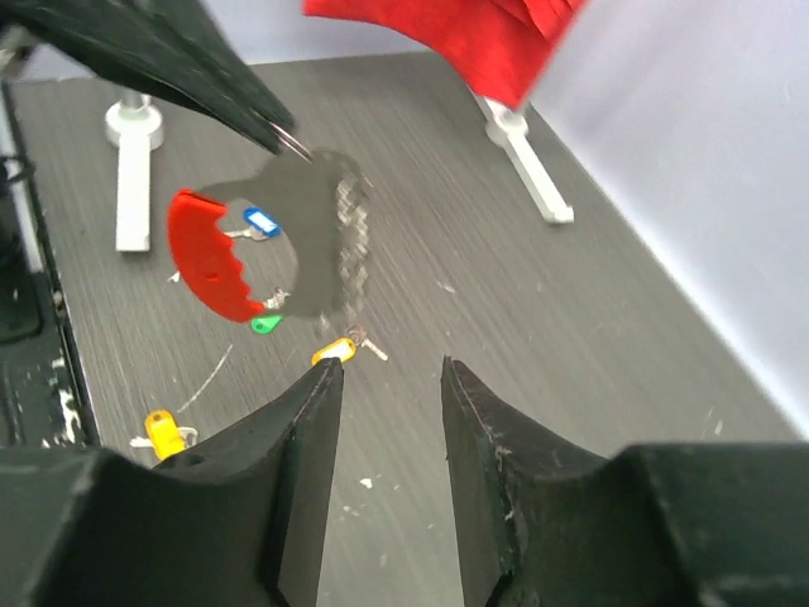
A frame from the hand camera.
Does the left side of the frame lie nearer to the yellow-tagged key near column 164, row 435 than the right side does? Yes.
Zoomed in at the bottom of this image and scrolling up, which of the green-tagged key near column 268, row 328 or the yellow-tagged key near column 164, row 435 comes into view first? The yellow-tagged key.
